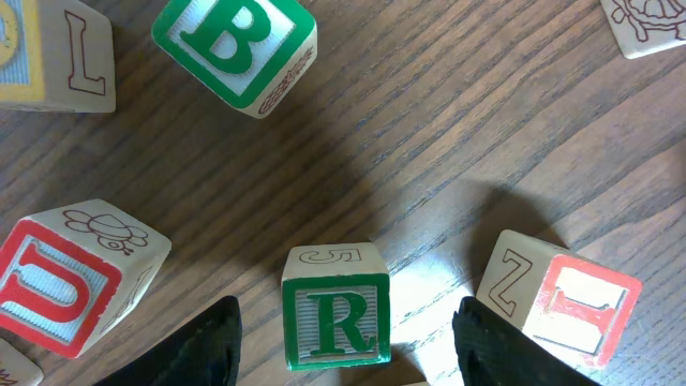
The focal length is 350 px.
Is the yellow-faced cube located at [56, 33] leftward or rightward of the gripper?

left

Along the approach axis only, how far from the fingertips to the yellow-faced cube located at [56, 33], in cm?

roughly 2.4 centimetres

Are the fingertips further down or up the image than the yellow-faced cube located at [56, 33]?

down

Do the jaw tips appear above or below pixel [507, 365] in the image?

above

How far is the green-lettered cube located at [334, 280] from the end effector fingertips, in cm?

roughly 1.0 centimetres

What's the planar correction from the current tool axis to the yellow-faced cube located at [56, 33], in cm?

left: 7.2 centimetres, then up: 7.0 centimetres

